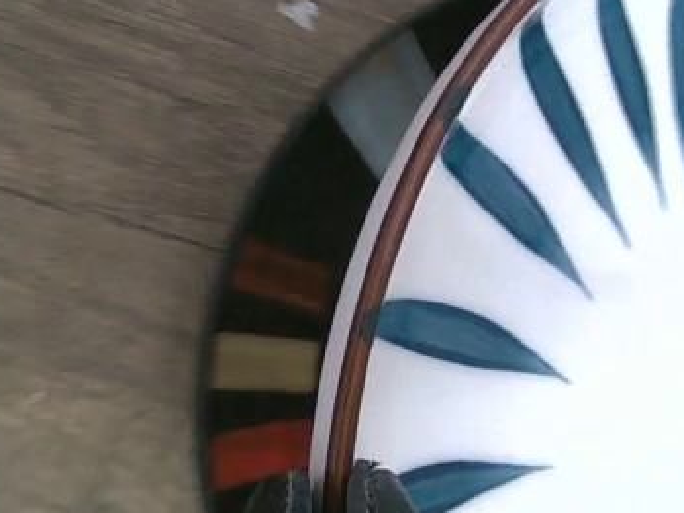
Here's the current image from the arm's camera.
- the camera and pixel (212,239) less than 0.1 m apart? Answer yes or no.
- no
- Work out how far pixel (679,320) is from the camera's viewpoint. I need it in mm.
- The distance between the lens and pixel (679,320) is 151 mm.
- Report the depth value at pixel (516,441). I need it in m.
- Relative to the camera, pixel (516,441) sits at a depth of 0.132 m.
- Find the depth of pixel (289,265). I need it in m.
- Measured from the camera, pixel (289,265) is 0.169 m away.
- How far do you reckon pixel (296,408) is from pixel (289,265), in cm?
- Between pixel (296,408) and pixel (289,265), the distance is 3.1 cm.
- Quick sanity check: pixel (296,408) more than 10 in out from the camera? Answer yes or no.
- no
